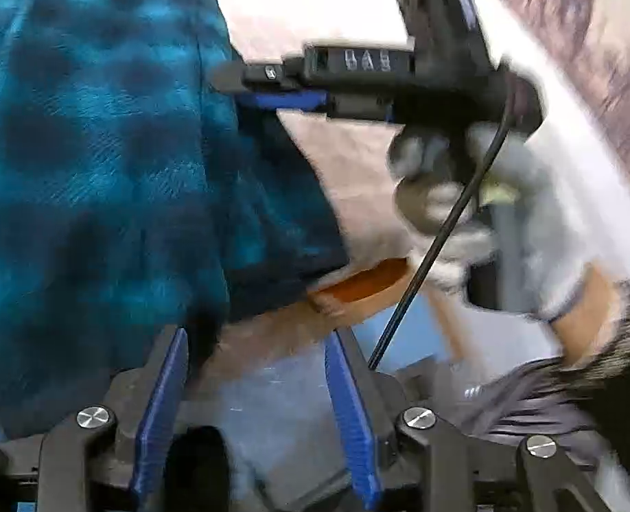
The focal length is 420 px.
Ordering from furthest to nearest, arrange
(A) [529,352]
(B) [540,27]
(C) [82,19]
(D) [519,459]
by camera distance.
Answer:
1. (A) [529,352]
2. (B) [540,27]
3. (C) [82,19]
4. (D) [519,459]

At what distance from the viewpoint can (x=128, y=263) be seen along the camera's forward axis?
161 millimetres

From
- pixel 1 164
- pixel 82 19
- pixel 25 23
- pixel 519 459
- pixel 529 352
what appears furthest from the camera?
pixel 529 352

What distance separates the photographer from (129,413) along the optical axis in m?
0.08

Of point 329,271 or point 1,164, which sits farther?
point 329,271

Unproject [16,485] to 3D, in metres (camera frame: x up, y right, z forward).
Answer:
(-0.047, -0.056, 0.059)

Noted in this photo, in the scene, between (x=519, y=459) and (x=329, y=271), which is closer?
(x=519, y=459)

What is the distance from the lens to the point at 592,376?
254 millimetres

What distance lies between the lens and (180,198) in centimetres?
18.3

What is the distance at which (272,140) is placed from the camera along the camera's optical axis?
257 mm

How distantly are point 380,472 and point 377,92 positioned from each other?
0.17m

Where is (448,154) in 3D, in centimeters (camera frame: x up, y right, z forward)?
(5.5, 7.5, 22.1)

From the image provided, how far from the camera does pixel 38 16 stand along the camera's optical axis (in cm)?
17.6

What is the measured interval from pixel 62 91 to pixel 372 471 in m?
0.20

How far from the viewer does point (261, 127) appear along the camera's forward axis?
0.25m

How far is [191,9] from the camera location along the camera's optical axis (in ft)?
0.88

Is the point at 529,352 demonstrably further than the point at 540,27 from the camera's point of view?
Yes

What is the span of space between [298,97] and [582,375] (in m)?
0.28

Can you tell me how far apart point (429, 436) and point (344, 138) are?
389mm

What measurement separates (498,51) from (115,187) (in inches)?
42.43

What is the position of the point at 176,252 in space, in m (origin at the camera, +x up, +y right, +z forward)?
(0.001, -0.059, 0.174)

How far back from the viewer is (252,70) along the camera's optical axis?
206 millimetres

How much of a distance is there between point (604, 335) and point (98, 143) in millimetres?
335
